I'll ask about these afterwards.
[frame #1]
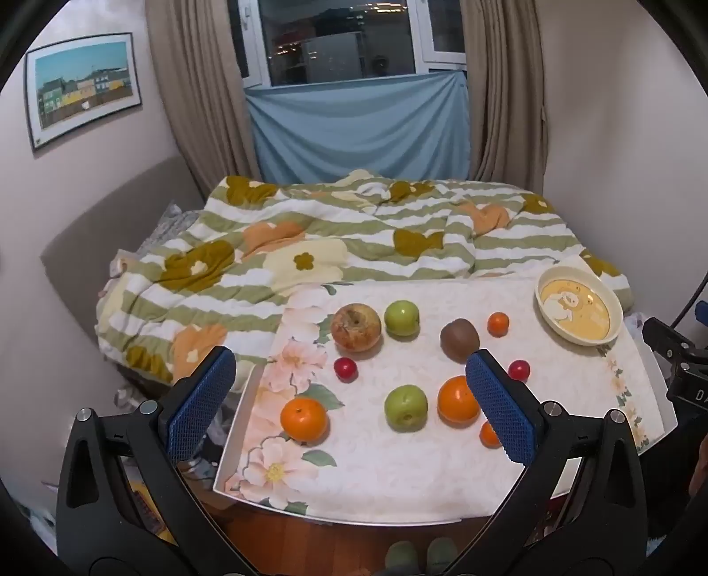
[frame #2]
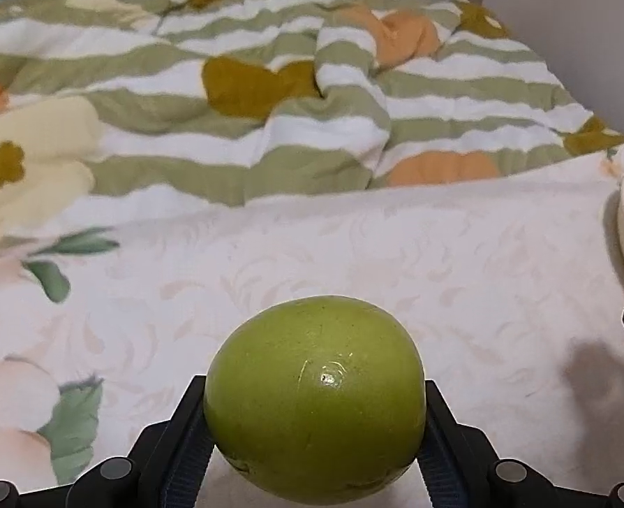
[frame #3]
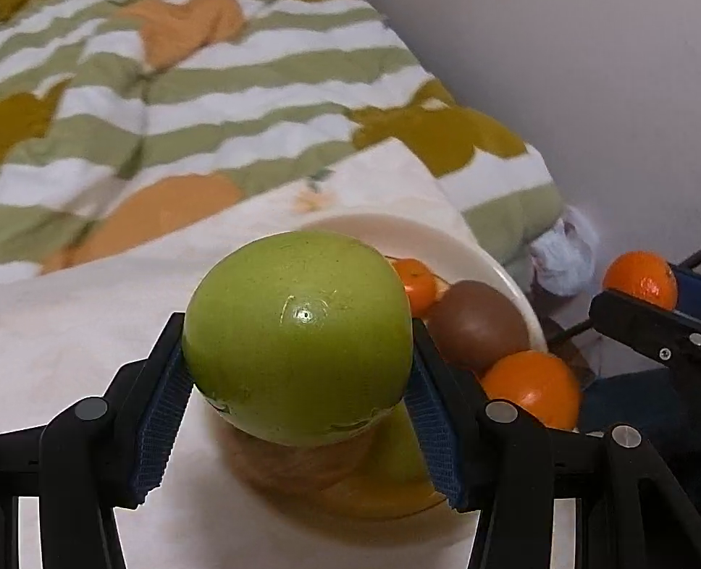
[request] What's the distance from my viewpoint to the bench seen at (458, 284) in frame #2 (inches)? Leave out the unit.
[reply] 9.5
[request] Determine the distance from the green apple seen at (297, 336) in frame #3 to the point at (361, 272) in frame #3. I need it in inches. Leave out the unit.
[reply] 0.8
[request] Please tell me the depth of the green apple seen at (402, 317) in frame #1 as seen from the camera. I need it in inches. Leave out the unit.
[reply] 15.2
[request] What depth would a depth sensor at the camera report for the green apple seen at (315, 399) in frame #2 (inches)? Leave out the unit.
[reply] 3.2
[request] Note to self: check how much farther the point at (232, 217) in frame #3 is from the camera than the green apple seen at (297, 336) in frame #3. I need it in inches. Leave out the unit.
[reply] 8.6
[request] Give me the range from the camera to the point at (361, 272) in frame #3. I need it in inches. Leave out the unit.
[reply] 3.7
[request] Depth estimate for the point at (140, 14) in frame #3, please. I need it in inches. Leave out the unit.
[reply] 22.8
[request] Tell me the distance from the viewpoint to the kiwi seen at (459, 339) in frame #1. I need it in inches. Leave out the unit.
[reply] 13.7
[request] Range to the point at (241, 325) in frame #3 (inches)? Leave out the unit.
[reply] 3.3
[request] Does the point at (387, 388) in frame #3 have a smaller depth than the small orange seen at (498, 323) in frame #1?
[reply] Yep.
